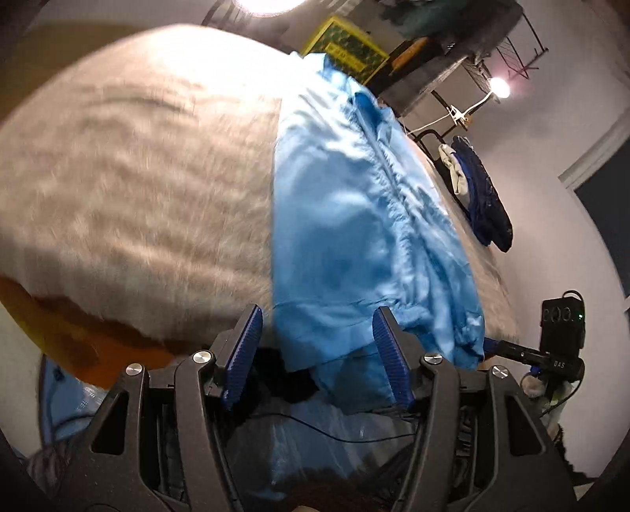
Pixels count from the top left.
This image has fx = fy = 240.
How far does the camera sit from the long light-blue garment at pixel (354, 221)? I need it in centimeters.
19.2 centimetres.
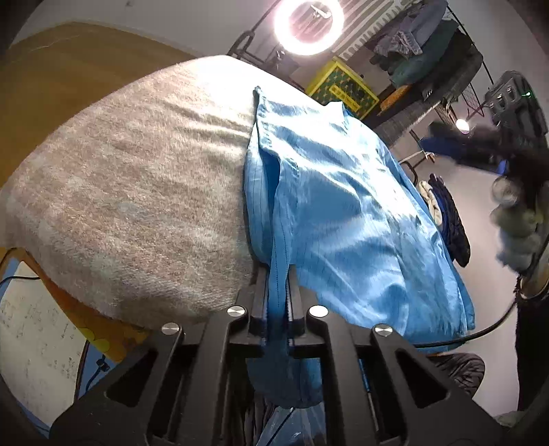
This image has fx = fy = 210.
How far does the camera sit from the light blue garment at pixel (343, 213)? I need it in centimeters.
18.9 centimetres.
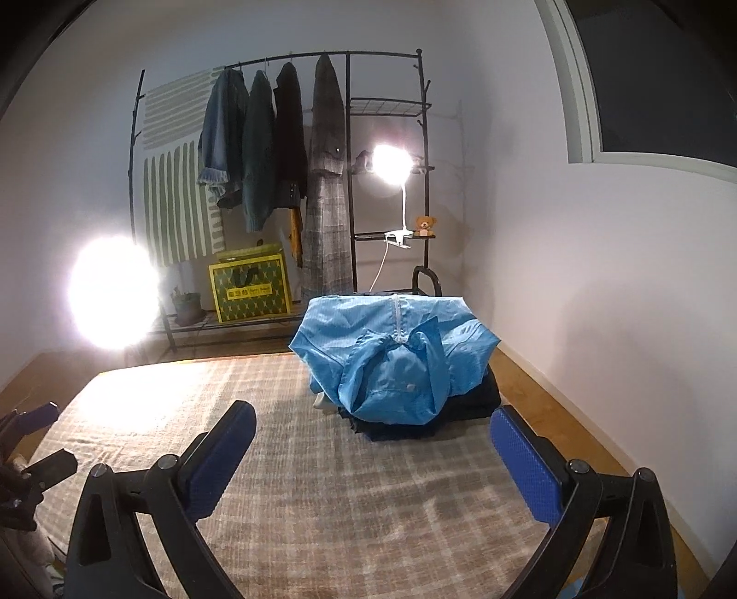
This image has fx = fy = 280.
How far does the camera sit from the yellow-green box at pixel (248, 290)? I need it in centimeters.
112.7 centimetres.
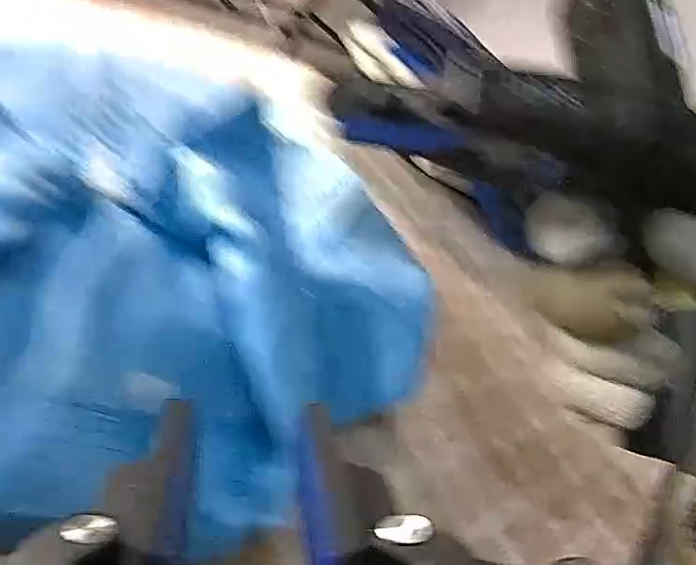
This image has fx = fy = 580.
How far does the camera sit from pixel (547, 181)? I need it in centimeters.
16.7 centimetres.
